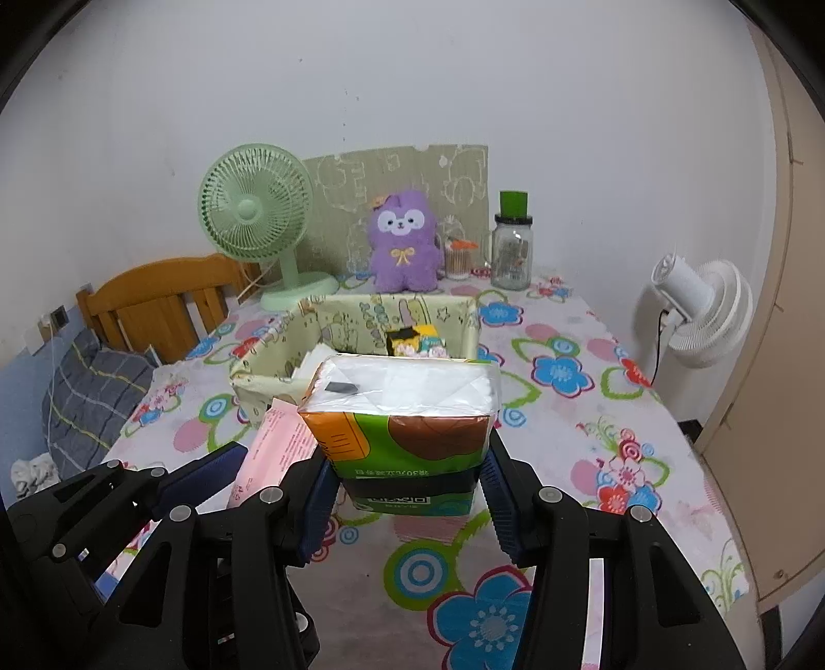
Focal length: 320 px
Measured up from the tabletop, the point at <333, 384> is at 175 mm.
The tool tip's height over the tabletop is 127 mm.
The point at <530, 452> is 0 mm above the tabletop.
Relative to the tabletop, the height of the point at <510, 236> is 103 mm.
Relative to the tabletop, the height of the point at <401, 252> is 75 mm.
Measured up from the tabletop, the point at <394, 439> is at 165 mm.
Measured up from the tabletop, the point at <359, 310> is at 84 mm.
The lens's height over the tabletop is 229 mm.
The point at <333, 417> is 172 mm above the tabletop.
